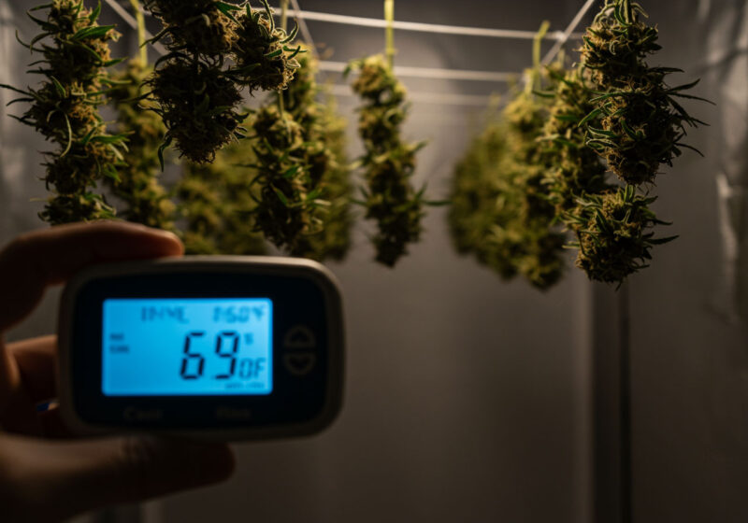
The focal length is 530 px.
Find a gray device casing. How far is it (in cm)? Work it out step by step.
Position in the image: (212, 264)
Opposite edges: (58, 337), (344, 337)
Apparent size = 344 - 58 = 286 px
Real size ≈ 10.3 cm
Depth = focal length · real size / apparent size = 530 · 10.3 / 286 = 19.1 cm
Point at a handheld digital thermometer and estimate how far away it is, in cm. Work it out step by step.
Position in the image: (202, 348)
Opposite edges: (59, 348), (342, 346)
Apparent size = √((342 - 59)² + (348 - 346)²) = 283 px
Real size ≈ 10.3 cm
Depth = focal length · real size / apparent size = 530 · 10.3 / 283 = 19.3 cm
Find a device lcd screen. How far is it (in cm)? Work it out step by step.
Position in the image: (187, 346)
Opposite edges: (103, 348), (271, 345)
Apparent size = √((271 - 103)² + (348 - 345)²) = 168 px
Real size ≈ 6.1 cm
Depth = focal length · real size / apparent size = 530 · 6.1 / 168 = 19.2 cm
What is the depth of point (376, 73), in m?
0.28
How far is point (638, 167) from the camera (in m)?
0.19
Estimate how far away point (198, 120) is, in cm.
18.3
